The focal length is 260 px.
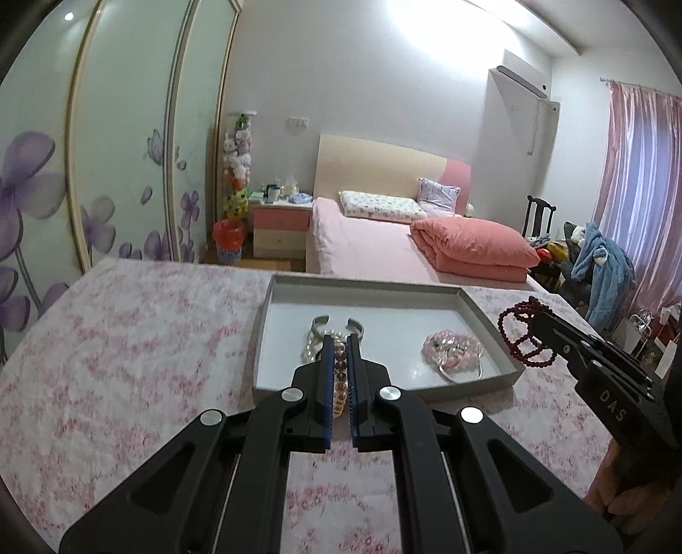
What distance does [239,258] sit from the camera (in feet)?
6.503

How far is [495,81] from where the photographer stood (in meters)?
1.804

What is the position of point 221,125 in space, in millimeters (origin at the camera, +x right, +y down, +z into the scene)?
(-970, -1239, 1743)

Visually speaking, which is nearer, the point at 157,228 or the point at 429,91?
the point at 157,228

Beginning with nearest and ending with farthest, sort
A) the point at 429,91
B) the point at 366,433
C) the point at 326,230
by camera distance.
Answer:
the point at 366,433 → the point at 326,230 → the point at 429,91

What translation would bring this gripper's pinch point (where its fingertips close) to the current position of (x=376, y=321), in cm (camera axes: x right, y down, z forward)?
(5.3, 3.0, 24.3)

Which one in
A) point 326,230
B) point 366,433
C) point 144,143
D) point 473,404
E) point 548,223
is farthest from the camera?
point 548,223

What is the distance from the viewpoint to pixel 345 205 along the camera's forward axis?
1.882 meters

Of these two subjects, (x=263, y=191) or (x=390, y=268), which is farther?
(x=263, y=191)

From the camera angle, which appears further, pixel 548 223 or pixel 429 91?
pixel 548 223

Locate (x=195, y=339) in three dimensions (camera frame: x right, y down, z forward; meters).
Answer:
(-0.179, 0.077, 0.285)

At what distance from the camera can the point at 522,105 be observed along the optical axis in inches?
76.23

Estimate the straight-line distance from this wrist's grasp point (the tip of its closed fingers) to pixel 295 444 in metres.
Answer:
0.072

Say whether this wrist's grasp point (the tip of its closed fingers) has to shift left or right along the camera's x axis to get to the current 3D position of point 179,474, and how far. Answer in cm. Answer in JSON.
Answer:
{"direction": "left", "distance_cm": 4.1}

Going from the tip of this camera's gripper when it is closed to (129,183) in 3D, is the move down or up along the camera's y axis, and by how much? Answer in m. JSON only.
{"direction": "up", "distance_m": 0.457}

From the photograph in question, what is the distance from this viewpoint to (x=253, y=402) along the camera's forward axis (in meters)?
0.228

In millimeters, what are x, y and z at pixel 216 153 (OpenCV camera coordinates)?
(-1023, -1023, 1840)

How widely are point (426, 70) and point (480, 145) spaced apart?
3.031ft

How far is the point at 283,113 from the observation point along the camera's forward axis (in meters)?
1.841

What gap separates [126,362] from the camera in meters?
0.220

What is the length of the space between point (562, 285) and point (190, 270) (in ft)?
7.838

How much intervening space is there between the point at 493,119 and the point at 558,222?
1337mm

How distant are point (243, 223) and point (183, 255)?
597mm

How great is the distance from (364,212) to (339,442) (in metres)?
1.760

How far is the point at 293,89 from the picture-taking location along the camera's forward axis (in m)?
1.751

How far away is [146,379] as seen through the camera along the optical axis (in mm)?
213

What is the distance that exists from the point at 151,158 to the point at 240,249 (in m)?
1.065
